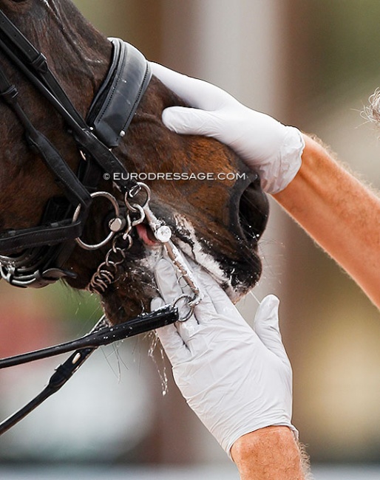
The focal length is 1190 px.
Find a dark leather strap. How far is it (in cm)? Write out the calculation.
Pixel: (119, 93)
Opposite edges: (103, 142), (134, 46)
Size in pixels = √((134 - 103)² + (142 - 46)²) = 101 px
True size ≈ 9.3 cm
Depth = focal length · true size / size in pixels = 1190 · 9.3 / 101 = 109.6 cm
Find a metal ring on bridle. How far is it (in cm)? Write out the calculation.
Pixel: (111, 232)
Opposite edges: (88, 249), (108, 192)
Size in pixels = √((108 - 88)² + (249 - 192)²) = 60 px
True size ≈ 5.6 cm
Depth = focal length · true size / size in pixels = 1190 · 5.6 / 60 = 111.1 cm
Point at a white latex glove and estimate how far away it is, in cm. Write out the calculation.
Pixel: (227, 360)
Opposite edges: (166, 260), (265, 425)
Size in pixels = √((265 - 166)² + (425 - 260)²) = 192 px
True size ≈ 18.2 cm
Depth = focal length · true size / size in pixels = 1190 · 18.2 / 192 = 112.8 cm
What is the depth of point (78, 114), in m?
1.071
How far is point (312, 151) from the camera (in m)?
1.303
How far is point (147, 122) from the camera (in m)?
1.115
